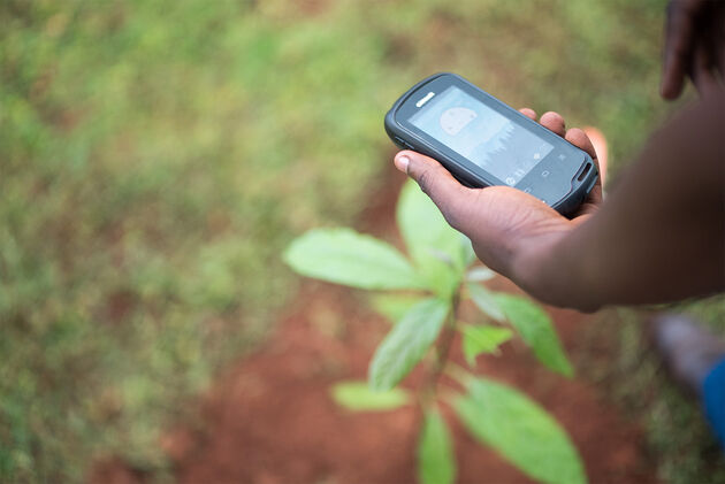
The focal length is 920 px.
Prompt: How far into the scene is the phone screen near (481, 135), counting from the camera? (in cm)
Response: 53.7cm.

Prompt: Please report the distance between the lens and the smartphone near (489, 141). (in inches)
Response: 21.1in.

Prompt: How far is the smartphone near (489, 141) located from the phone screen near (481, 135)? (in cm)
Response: 0.7cm.

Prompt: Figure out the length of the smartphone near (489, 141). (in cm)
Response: 12.2cm.

